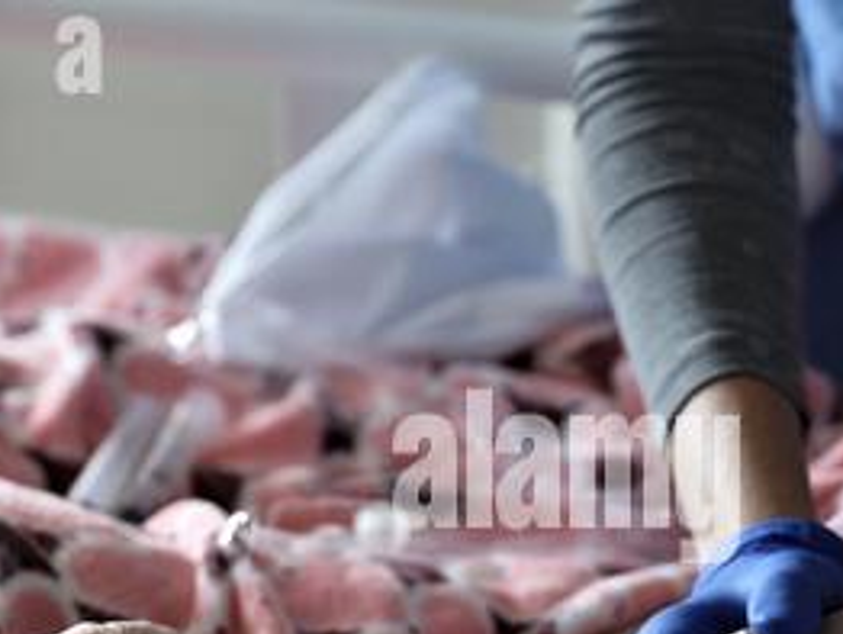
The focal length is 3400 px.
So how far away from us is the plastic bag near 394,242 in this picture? 7.1 ft.
